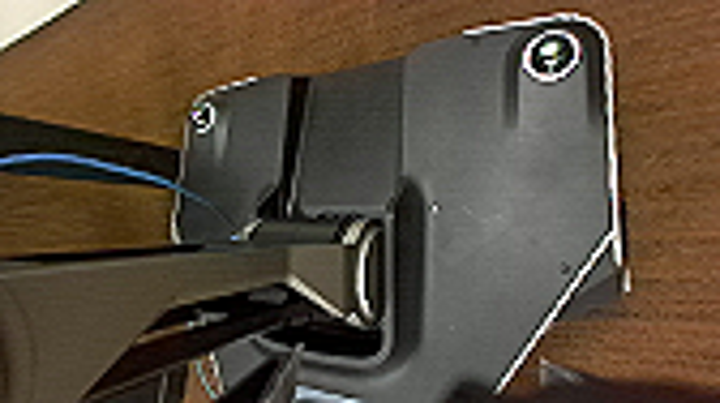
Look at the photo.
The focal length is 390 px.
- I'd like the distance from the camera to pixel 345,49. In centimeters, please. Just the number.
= 82.6
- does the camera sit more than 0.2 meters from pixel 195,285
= yes
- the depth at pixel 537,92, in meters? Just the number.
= 0.429
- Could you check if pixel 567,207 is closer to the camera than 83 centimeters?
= yes
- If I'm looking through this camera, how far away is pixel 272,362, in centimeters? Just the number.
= 13.6
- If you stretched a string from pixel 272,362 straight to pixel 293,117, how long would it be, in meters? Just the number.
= 0.508
